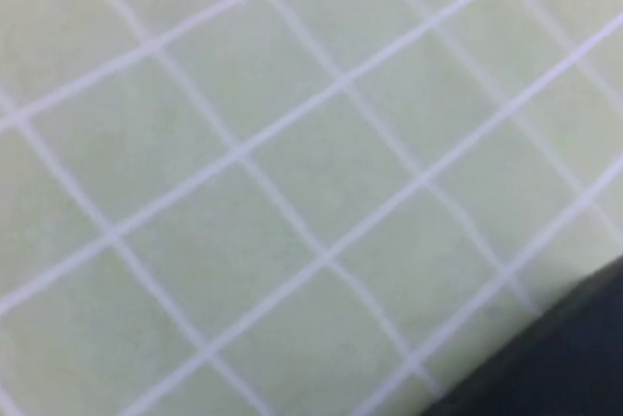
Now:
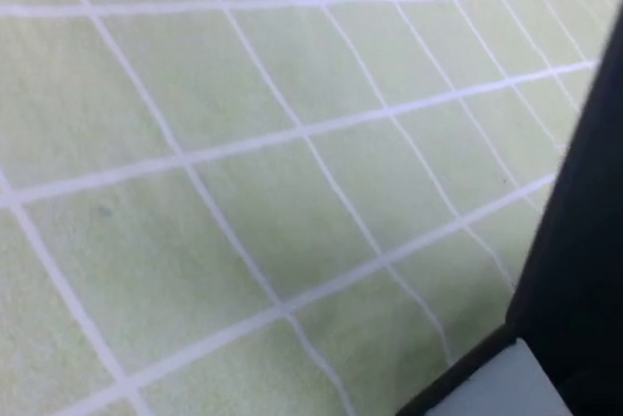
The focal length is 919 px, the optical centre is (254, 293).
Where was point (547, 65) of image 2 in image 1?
out of view
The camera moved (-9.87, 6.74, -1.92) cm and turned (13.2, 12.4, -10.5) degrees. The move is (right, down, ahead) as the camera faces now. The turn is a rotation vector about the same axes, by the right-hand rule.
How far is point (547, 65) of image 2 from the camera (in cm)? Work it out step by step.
Same point in image 1: out of view, so can't triangulate
Depth by eye ~ 37.8 cm
